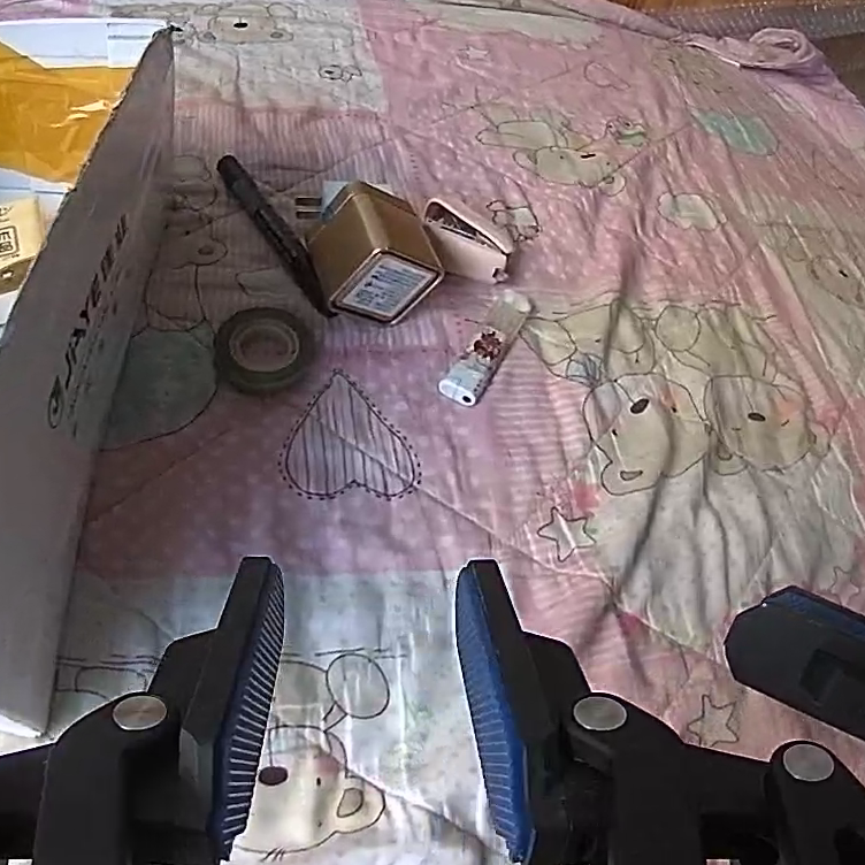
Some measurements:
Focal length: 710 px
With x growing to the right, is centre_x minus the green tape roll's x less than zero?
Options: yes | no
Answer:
no
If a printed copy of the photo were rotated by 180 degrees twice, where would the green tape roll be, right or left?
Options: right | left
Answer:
left
